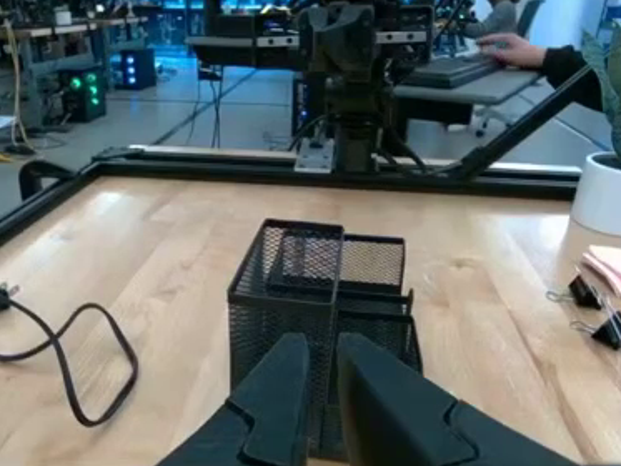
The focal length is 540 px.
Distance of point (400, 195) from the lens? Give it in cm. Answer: Estimated at 71.9 cm.
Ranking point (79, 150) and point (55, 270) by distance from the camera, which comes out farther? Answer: Point (79, 150) sits farther back.
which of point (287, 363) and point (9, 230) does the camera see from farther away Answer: My answer is point (9, 230).
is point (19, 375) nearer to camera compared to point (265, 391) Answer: No.
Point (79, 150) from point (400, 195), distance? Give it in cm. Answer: They're about 321.9 cm apart.
